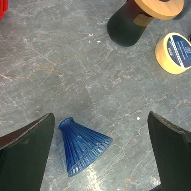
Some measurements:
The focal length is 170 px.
The left/right displacement of the blue ribbed cone near 83,145 relative to the tool tip is 3.0 cm to the left.
The blue ribbed cone near 83,145 appears at a camera distance of 27.4 cm.
